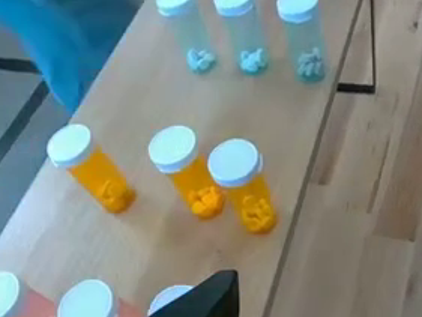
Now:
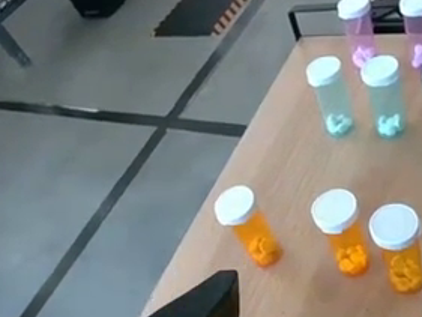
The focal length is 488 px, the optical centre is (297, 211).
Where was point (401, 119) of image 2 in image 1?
[264, 54]
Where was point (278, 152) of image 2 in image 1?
[136, 91]
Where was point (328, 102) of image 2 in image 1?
[185, 35]
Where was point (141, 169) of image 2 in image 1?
[31, 120]
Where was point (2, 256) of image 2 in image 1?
out of view
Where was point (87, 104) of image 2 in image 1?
out of view
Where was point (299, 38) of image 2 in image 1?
out of view
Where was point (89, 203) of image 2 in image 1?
out of view
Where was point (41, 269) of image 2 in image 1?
out of view
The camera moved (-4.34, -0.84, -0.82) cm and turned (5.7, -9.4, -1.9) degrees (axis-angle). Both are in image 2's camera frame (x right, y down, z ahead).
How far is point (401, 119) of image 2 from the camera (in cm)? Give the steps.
Match in image 1: (264, 54)
Lens distortion: small
Corrected for the turn = (264, 54) rotated by (-5.7, 9.4, 1.9) degrees = (348, 106)
Disparity in x = 348 − 401 = -53 px
Pixels from centre = 348 − 297 = 51 px
Depth = (focal length × move right − pixels from centre × move ahead) ÷ disparity = (488 × (-4.34) − 51 × (-0.82)) ÷ (-53) = (-2117.92 − (-41.82)) ÷ (-53) = -2076.1 ÷ (-53) = 39.2 cm
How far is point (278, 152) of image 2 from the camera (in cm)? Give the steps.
Match in image 1: (136, 91)
Lens distortion: small
Corrected for the turn = (136, 91) rotated by (-5.7, 9.4, 1.9) degrees = (226, 141)
Disparity in x = 226 − 278 = -52 px
Pixels from centre = 226 − 297 = -71 px
Depth = (focal length × move right − pixels from centre × move ahead) ÷ disparity = (488 × (-4.34) − (-71) × (-0.82)) ÷ (-52) = (-2117.92 − 58.22) ÷ (-52) = -2176.14 ÷ (-52) = 41.8 cm
